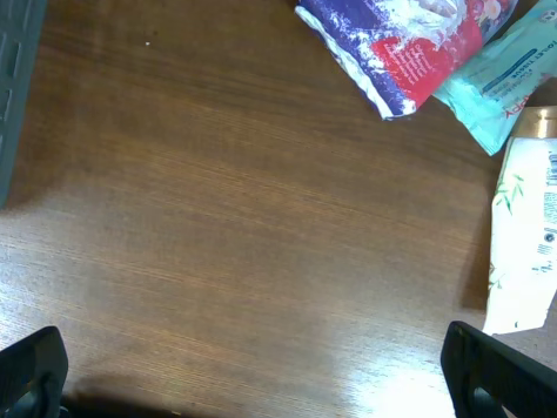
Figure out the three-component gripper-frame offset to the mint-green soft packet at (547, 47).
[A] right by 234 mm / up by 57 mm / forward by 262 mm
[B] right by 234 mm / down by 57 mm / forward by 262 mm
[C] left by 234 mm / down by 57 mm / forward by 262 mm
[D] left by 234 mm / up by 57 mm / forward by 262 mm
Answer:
A
